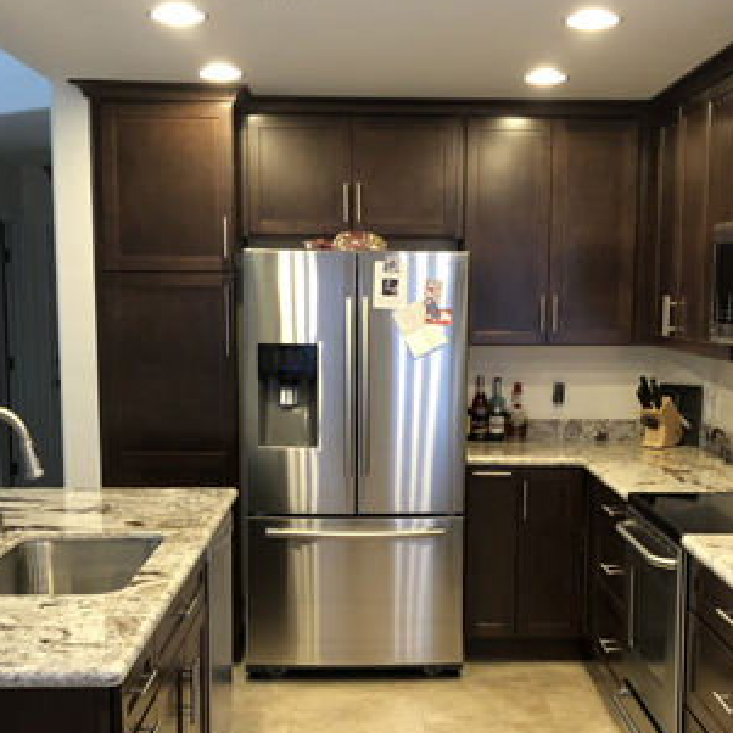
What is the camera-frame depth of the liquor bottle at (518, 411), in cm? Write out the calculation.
Edges: (518, 381), (518, 440)
Actual span across the view: about 26.7 cm
Span in the image = 440 - 381 = 59 px
Focal length: about 1180 px
Distance = focal length * actual span / span in the image = 1180 * 26.7 / 59 = 534.0 cm
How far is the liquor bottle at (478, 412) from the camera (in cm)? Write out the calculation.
Edges: (482, 376), (473, 440)
Actual span across the view: about 28.7 cm
Span in the image = sqrt((482 - 473)^2 + (440 - 376)^2) = 65 px
Distance = focal length * actual span / span in the image = 1180 * 28.7 / 65 = 521.0 cm
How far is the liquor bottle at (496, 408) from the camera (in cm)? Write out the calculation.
Edges: (500, 377), (497, 440)
Actual span across the view: about 28.1 cm
Span in the image = sqrt((500 - 497)^2 + (440 - 377)^2) = 63 px
Distance = focal length * actual span / span in the image = 1180 * 28.1 / 63 = 526.3 cm
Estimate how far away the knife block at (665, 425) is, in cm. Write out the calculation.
Edges: (664, 396), (664, 448)
Actual span across the view: about 22.6 cm
Span in the image = 448 - 396 = 52 px
Distance = focal length * actual span / span in the image = 1180 * 22.6 / 52 = 512.8 cm
